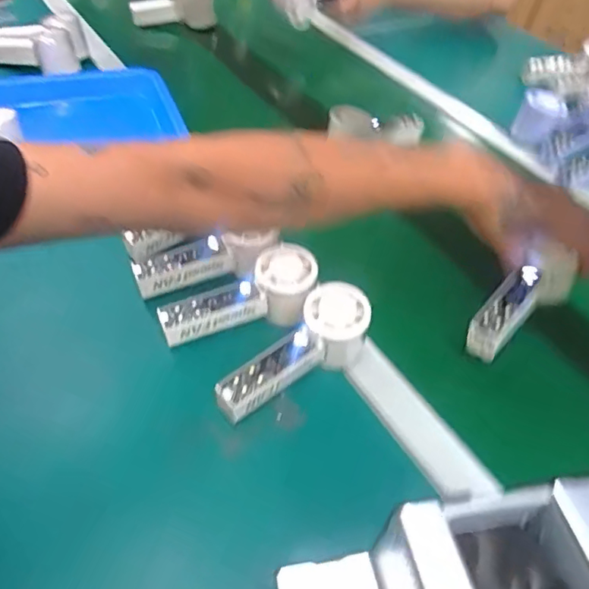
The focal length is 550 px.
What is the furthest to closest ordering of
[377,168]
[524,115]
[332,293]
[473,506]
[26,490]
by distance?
1. [524,115]
2. [26,490]
3. [332,293]
4. [377,168]
5. [473,506]

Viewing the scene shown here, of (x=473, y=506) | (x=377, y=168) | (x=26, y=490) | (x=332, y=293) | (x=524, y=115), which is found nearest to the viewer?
(x=473, y=506)

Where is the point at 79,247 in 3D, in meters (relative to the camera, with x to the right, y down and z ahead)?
(-0.241, -0.053, 0.600)

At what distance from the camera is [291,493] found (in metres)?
0.54

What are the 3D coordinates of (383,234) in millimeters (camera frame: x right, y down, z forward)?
(103, -69, 647)

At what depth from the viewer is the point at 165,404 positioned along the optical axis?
0.59m

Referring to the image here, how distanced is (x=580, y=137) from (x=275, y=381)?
0.62m

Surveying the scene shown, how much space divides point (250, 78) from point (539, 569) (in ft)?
3.22

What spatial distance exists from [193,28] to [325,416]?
0.85 m

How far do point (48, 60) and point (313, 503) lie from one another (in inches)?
29.48

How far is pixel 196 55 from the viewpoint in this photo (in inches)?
42.54

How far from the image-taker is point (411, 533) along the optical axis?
26.1 cm

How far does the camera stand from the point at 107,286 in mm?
607

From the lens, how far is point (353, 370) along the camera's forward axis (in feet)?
1.63

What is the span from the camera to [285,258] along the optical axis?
50.6cm

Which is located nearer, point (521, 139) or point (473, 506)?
point (473, 506)

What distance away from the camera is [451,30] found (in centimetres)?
112.6

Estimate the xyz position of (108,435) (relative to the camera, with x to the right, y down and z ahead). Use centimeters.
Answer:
(-20.2, 15.3, 57.9)

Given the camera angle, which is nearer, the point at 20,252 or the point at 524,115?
the point at 20,252

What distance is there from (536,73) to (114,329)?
82.9 centimetres

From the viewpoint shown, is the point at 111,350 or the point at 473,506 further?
the point at 111,350

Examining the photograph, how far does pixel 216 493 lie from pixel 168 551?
0.07 meters

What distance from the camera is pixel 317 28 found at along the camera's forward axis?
112.1 centimetres
